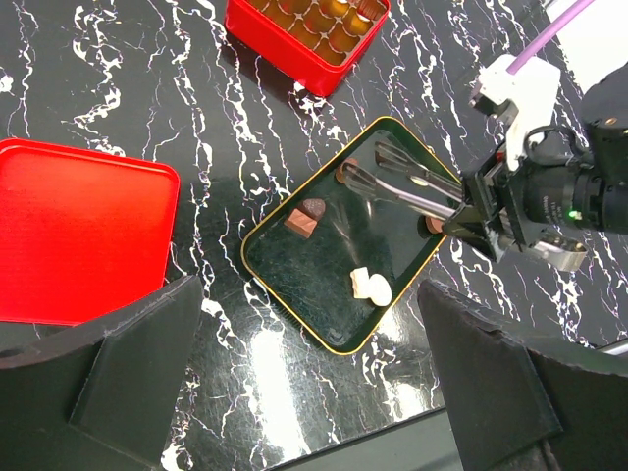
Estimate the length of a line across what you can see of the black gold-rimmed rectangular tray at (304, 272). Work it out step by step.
Actual span ≈ 18.5 cm
Edge pixels: (308, 179), (411, 282)
Span in the image = √((411 - 308)² + (282 - 179)²) = 146 px
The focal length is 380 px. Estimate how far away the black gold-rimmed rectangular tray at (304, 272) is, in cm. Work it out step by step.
Depth = focal length × actual span / span in the image = 380 × 18.5 / 146 = 48.2 cm
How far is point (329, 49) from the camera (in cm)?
52.5
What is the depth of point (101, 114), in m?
0.443
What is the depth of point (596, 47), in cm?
77.2
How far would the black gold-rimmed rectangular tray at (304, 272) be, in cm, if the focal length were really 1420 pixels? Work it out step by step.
Depth = focal length × actual span / span in the image = 1420 × 18.5 / 146 = 179.9 cm
